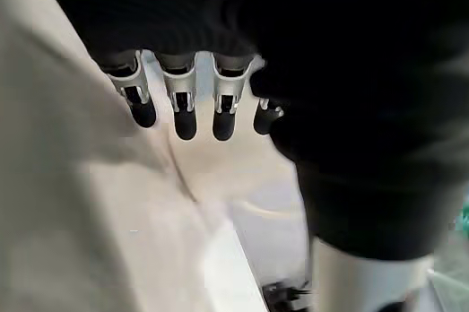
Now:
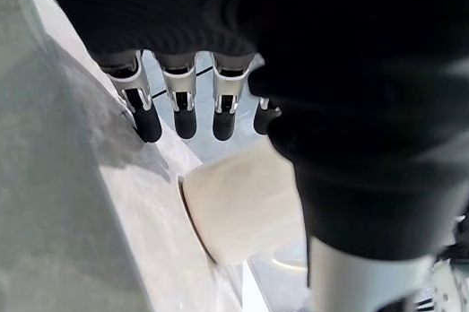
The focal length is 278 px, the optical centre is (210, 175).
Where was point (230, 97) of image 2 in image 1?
on the gripper
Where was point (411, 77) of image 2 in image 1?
on the gripper
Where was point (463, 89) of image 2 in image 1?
on the gripper
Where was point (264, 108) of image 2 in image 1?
on the gripper
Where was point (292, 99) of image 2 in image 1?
on the gripper
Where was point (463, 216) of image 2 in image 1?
hidden
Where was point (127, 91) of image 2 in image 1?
on the gripper
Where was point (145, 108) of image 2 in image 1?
on the gripper
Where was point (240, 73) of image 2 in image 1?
on the gripper
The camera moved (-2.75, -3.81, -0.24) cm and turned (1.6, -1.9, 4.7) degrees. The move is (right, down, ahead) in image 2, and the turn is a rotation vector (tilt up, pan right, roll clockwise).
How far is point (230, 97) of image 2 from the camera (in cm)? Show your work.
Same point in image 1: it moves with the camera, so can't triangulate
Depth ≈ 14.8 cm
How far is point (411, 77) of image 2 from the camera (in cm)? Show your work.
Same point in image 1: it moves with the camera, so can't triangulate
Depth ≈ 4.6 cm
